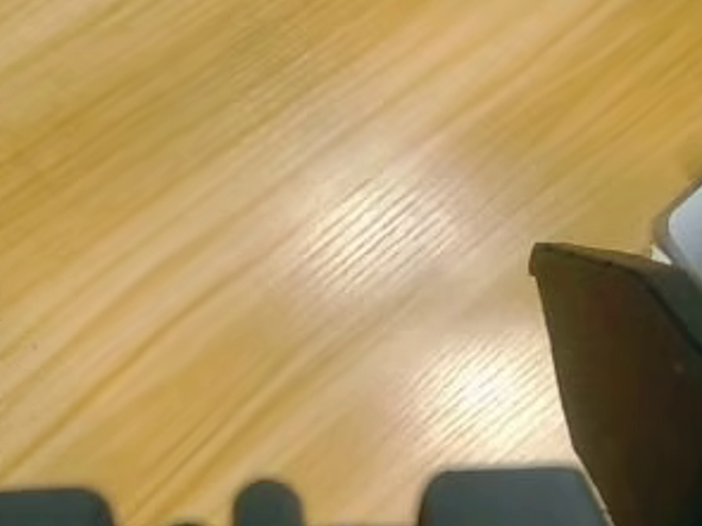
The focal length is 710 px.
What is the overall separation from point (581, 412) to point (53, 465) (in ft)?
0.686

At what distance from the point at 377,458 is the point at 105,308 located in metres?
0.126

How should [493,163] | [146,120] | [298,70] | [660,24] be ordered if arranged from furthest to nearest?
[660,24] → [493,163] → [298,70] → [146,120]

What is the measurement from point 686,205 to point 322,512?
0.690 feet

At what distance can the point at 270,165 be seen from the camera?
0.966ft

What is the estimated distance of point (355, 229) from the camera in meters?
0.302

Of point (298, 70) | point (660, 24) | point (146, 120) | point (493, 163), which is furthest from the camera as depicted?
point (660, 24)

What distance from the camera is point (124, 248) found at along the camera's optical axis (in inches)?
10.65

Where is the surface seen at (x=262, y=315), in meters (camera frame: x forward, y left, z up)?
(0.284, 0.035, -0.021)

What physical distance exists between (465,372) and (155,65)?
18.0cm

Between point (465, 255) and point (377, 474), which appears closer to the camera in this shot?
point (377, 474)

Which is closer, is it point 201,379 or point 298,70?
point 201,379

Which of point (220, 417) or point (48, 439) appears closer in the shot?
point (48, 439)

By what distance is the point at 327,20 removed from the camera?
1.021 feet

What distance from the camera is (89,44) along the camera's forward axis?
0.278 m

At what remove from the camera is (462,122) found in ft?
1.063

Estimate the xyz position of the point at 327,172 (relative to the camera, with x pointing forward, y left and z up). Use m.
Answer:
(0.301, 0.010, 0.037)

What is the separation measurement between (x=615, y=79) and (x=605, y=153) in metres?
0.035

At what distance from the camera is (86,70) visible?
0.907ft

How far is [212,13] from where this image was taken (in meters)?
0.296

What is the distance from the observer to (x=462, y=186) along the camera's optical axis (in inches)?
12.58

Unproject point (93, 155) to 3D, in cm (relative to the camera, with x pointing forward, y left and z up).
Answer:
(27.2, 10.1, 4.2)

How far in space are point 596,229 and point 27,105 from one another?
0.811 ft
